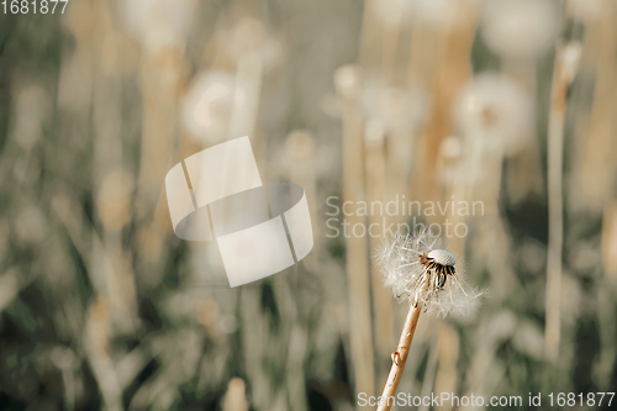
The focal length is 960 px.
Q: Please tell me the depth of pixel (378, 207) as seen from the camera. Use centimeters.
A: It's about 41.4 cm away.
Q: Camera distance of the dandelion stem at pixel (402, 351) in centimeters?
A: Roughly 34.2 cm from the viewpoint.
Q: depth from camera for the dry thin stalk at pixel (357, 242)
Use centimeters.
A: Roughly 41.5 cm from the viewpoint.
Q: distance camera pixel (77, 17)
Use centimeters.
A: Depth: 41.3 cm.
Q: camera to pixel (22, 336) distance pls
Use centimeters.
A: The camera is 42.5 cm from pixel (22, 336).
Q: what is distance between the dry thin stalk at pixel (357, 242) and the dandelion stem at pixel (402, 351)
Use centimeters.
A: The distance is about 8.2 cm.
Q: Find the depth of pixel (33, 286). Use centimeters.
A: Roughly 42.3 cm from the viewpoint.
